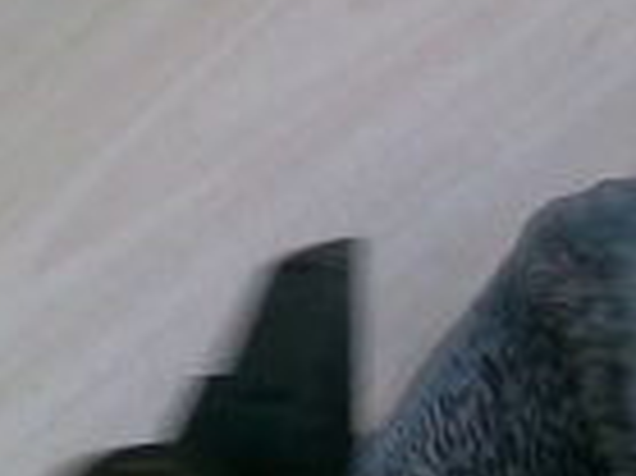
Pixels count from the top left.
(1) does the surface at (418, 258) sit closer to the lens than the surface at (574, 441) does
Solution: no
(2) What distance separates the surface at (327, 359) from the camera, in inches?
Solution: 3.4 in
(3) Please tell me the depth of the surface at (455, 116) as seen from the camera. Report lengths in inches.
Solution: 6.7 in
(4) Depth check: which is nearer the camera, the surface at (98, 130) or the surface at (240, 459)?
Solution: the surface at (240, 459)
